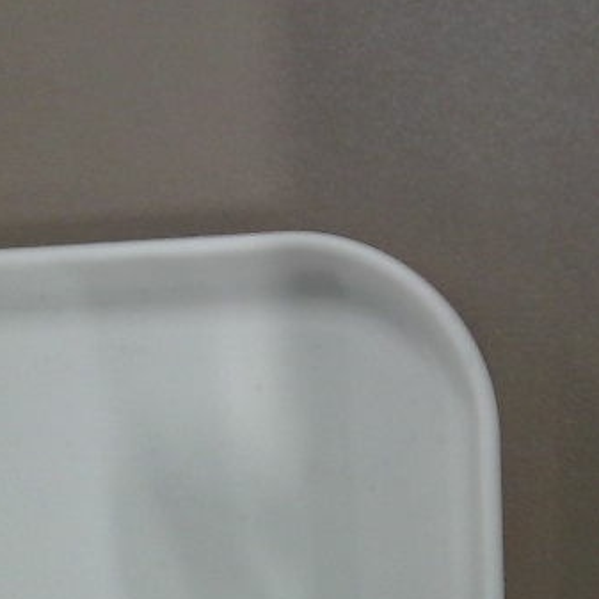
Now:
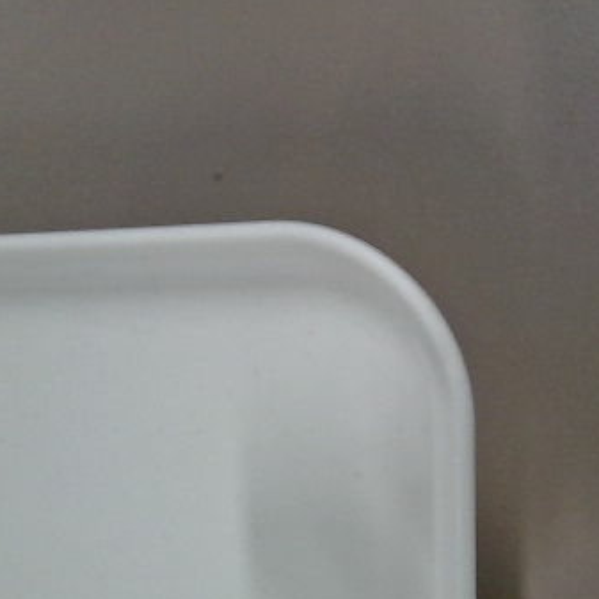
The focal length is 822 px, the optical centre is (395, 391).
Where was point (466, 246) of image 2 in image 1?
out of view
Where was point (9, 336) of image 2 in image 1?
out of view
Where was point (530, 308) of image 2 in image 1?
out of view
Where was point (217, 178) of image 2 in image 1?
out of view
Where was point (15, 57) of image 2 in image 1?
out of view
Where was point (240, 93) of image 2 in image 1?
out of view
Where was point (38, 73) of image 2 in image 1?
out of view
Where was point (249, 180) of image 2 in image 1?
out of view
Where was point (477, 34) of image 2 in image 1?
out of view
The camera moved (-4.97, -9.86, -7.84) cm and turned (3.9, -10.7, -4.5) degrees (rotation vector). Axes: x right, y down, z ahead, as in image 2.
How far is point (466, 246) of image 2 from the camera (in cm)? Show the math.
Same point in image 1: out of view, so can't triangulate
Depth ≈ 24.5 cm
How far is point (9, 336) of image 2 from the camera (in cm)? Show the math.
Same point in image 1: out of view, so can't triangulate
Depth ≈ 21.7 cm
